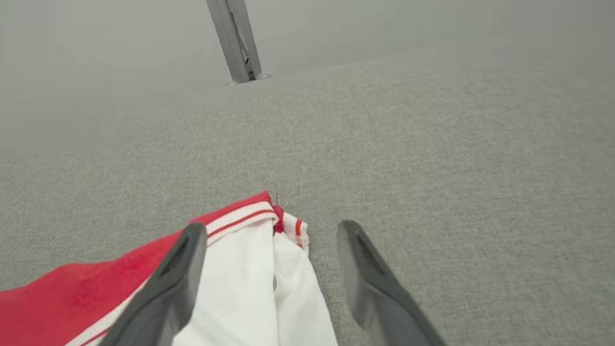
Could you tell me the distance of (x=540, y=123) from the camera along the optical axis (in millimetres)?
266

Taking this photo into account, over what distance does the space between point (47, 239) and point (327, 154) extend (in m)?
0.235

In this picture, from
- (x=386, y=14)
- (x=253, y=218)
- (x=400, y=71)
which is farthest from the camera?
(x=386, y=14)

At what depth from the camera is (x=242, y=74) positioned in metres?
0.689

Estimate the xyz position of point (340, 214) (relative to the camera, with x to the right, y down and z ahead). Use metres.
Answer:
(0.020, 0.027, 0.216)

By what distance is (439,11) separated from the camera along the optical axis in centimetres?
63.1

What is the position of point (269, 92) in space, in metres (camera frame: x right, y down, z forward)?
(-0.044, -0.090, 0.363)

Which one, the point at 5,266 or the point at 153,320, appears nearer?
the point at 153,320

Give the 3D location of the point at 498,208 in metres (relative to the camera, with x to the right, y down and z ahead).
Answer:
(0.113, 0.022, 0.208)

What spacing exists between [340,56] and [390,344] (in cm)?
67.2

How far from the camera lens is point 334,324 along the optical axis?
0.168 meters

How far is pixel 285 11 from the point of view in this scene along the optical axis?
61.3cm

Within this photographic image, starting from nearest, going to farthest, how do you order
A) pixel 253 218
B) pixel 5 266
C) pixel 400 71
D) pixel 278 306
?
pixel 278 306 → pixel 253 218 → pixel 5 266 → pixel 400 71

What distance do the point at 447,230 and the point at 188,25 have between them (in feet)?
1.970

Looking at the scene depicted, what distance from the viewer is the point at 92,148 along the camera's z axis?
0.329 metres

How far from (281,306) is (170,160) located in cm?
19.0

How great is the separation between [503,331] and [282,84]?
303mm

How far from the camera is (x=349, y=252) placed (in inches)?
3.58

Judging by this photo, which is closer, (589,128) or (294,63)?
(589,128)

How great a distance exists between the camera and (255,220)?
183mm

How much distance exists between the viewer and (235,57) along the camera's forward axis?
0.662 m

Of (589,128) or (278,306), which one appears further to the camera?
(589,128)

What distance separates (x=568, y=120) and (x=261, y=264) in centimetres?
25.6
